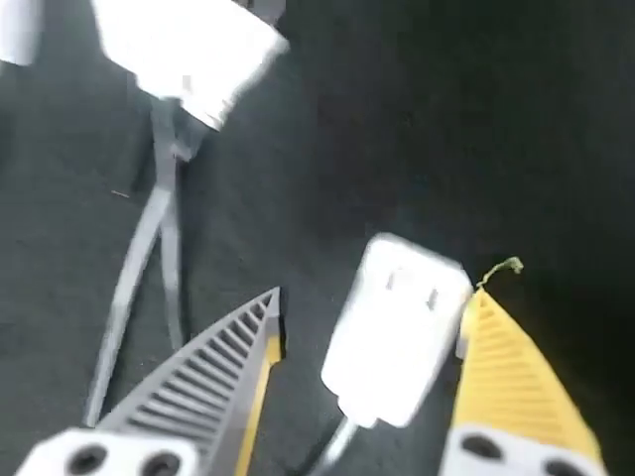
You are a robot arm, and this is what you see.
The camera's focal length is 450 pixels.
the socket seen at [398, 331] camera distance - 5.4 inches
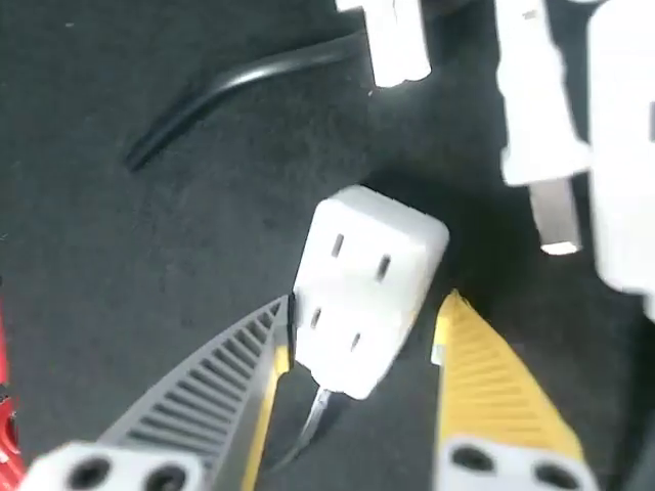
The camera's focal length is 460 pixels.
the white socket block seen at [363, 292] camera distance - 4.4 inches
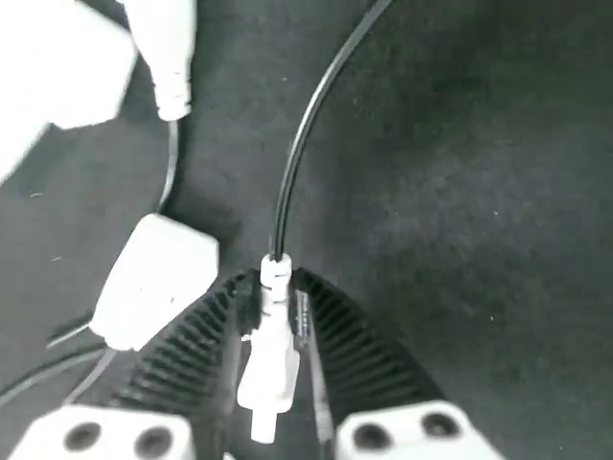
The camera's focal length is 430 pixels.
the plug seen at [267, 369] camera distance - 5.2 inches
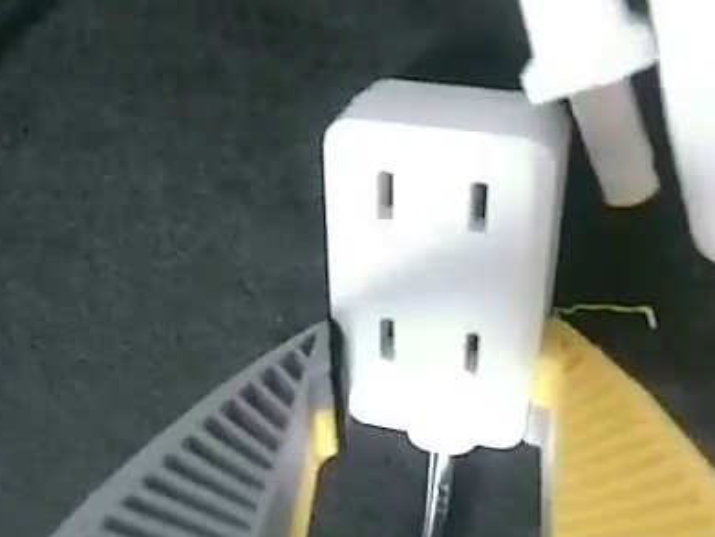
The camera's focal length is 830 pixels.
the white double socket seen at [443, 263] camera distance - 4.8 inches
